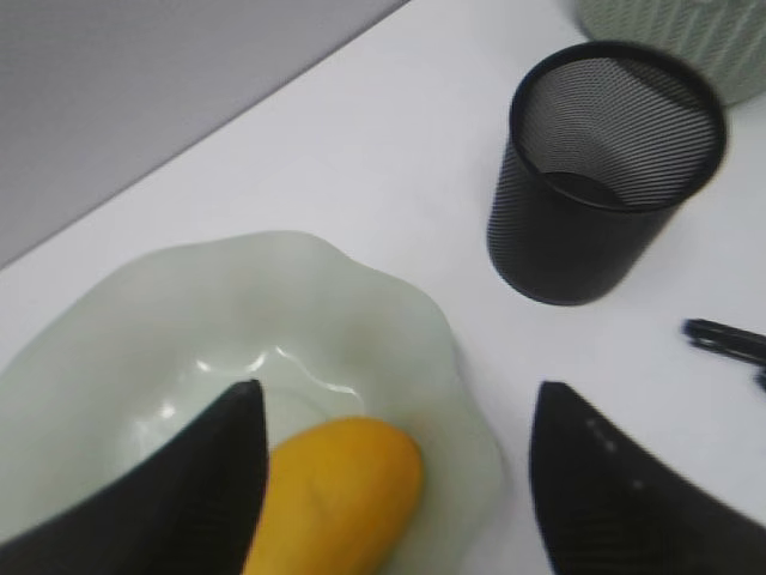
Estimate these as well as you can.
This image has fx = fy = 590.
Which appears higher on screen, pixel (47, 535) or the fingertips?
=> the fingertips
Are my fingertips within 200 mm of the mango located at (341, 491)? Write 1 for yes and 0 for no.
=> 1
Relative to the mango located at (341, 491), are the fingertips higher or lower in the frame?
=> higher
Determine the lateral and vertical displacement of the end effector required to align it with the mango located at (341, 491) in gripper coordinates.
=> 18 mm to the left, then 87 mm down
